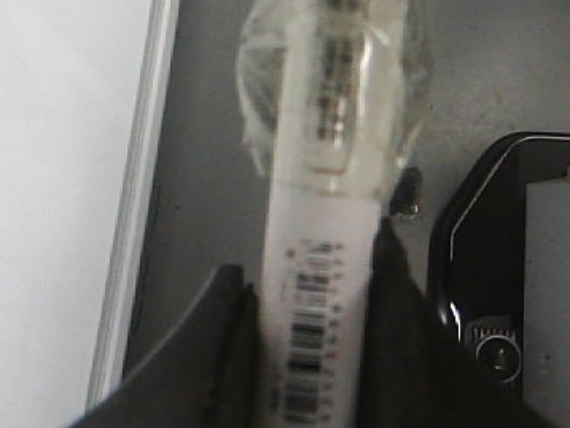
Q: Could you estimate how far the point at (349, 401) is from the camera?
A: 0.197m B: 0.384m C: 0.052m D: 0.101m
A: D: 0.101m
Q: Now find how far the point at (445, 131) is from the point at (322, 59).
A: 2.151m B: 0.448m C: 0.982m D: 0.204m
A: C: 0.982m
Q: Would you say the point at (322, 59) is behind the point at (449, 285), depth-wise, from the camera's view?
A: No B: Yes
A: A: No
